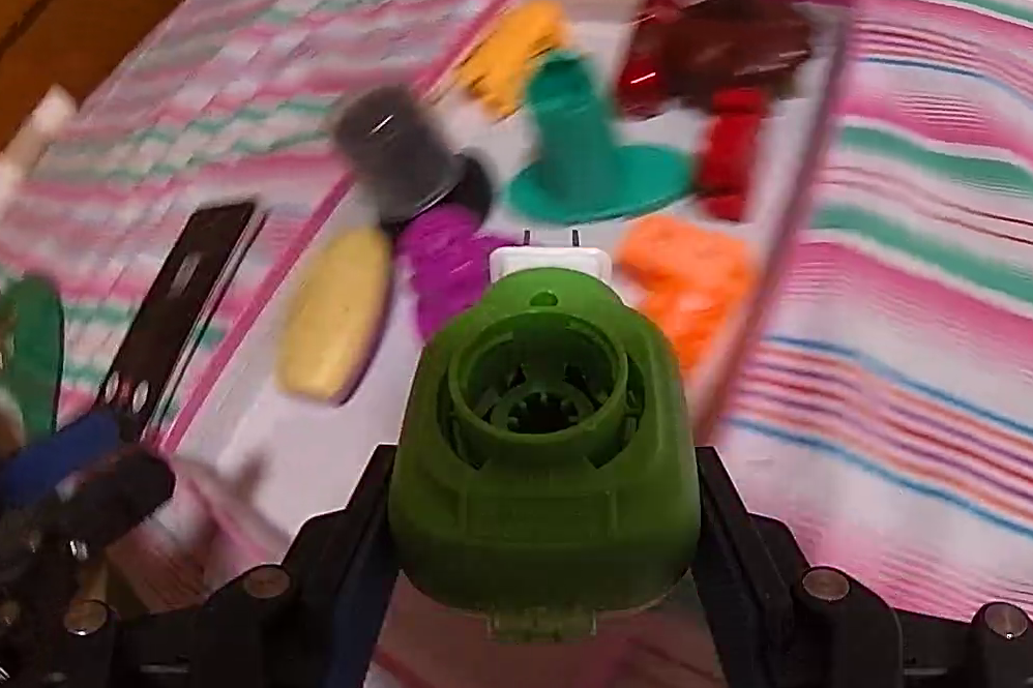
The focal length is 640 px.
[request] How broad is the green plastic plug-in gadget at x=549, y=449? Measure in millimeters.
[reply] Somewhere near 46 millimeters.
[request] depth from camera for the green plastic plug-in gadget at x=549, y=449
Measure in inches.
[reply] Somewhere near 3.5 inches.
